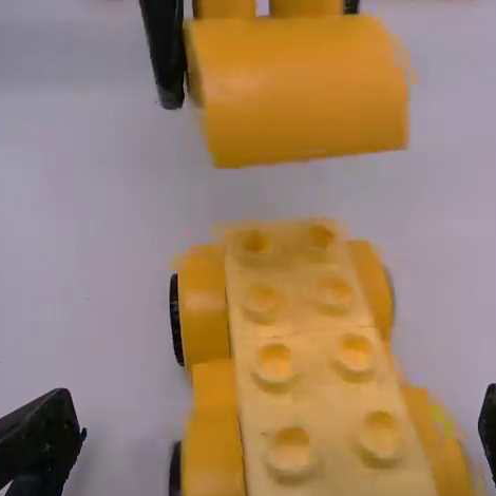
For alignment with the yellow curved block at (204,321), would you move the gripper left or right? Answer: Left
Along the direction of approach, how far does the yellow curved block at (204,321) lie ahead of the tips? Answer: 0.3 in
